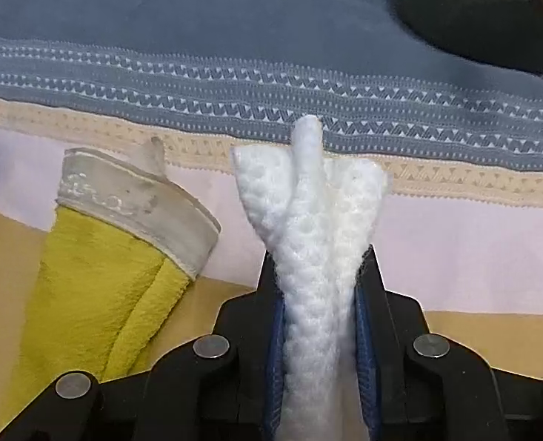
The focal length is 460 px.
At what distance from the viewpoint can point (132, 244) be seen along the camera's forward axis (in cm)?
19.8

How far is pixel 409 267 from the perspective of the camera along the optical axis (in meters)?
0.218

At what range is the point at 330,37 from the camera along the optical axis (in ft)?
0.919

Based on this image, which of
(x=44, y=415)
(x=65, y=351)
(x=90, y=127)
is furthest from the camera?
(x=90, y=127)

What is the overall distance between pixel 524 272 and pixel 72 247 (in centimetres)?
22.0

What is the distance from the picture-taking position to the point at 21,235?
243 mm

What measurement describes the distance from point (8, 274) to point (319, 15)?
0.850ft

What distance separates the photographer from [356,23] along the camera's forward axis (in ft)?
0.931

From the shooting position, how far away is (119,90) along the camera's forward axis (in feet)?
0.910

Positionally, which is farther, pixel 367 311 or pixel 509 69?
pixel 509 69

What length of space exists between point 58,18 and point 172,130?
16.1 centimetres

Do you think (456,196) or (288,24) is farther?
(288,24)

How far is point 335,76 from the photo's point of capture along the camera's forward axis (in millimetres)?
266

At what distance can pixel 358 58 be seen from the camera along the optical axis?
0.890 feet

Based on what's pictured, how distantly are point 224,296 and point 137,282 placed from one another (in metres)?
0.044

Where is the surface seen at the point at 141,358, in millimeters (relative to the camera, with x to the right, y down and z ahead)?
(-62, 67, 208)

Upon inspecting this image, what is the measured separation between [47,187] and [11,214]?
0.029 meters

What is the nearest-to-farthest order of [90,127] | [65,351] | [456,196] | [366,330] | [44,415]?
[44,415] < [366,330] < [65,351] < [456,196] < [90,127]

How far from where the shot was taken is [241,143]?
0.831ft

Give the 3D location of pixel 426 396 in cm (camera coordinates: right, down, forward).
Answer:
(2.4, 3.0, 6.8)

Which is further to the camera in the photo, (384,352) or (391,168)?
(391,168)

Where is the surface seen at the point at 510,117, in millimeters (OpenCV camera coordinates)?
(144, -58, 245)

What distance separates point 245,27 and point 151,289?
0.187m
